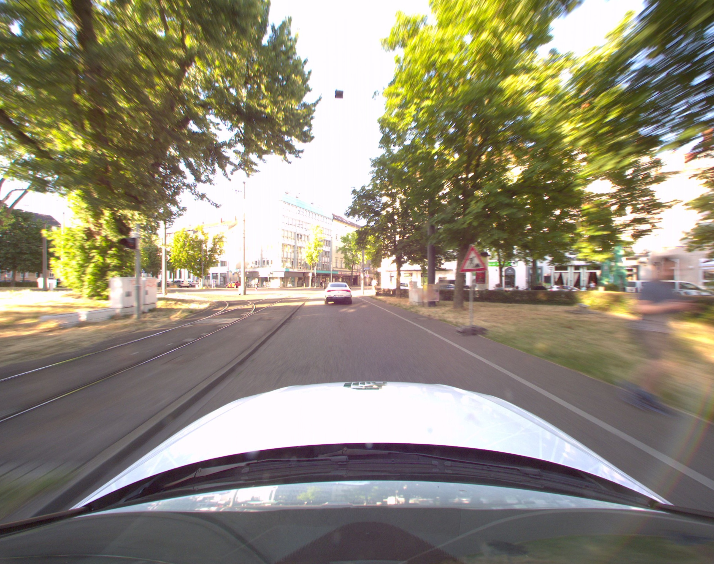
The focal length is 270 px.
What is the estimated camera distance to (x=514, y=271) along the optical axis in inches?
1415

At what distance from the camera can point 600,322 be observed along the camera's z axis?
801 centimetres

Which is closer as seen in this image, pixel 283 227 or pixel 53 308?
pixel 53 308

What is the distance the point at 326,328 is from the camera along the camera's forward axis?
867 centimetres

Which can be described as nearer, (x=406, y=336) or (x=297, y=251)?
(x=406, y=336)

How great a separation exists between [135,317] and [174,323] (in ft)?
3.75

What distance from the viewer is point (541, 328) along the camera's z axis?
23.4 feet

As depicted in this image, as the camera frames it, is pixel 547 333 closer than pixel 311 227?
Yes

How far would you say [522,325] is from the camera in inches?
302

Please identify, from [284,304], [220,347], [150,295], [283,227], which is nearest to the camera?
[220,347]

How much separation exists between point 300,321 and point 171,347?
472 centimetres

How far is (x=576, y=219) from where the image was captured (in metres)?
11.3

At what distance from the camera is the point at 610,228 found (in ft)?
27.5

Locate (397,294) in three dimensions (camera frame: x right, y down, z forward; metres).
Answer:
(2.70, 1.06, 20.68)

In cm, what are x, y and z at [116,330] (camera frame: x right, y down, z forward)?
(-697, 141, 760)

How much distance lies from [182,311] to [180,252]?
42.2m

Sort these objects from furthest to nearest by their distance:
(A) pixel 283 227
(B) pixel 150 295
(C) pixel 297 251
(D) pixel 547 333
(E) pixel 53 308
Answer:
(C) pixel 297 251, (A) pixel 283 227, (B) pixel 150 295, (E) pixel 53 308, (D) pixel 547 333

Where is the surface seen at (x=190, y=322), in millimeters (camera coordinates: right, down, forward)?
(-6015, 1470, 9349)

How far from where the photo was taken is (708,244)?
73.2 feet

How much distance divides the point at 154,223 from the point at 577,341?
1552 cm

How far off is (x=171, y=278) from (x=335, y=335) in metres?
83.6

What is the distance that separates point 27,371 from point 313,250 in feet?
178

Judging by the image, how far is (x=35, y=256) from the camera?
4115cm
